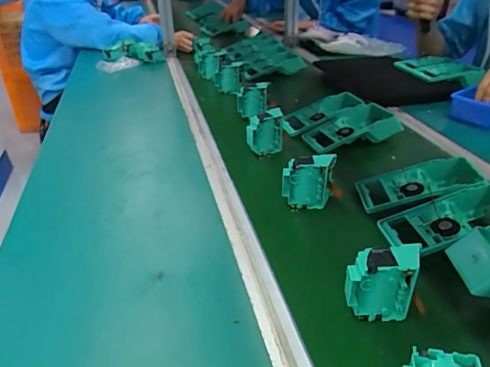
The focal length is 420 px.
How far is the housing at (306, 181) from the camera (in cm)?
62.0
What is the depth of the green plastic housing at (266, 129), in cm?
78.3
